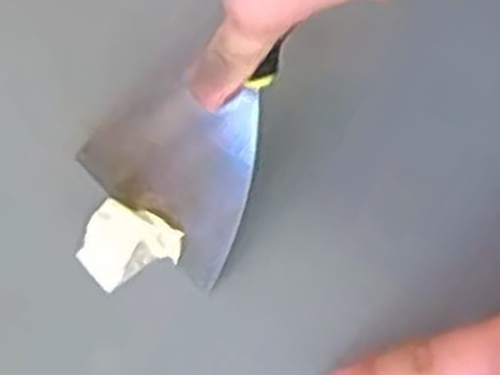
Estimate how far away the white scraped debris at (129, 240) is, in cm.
47.7
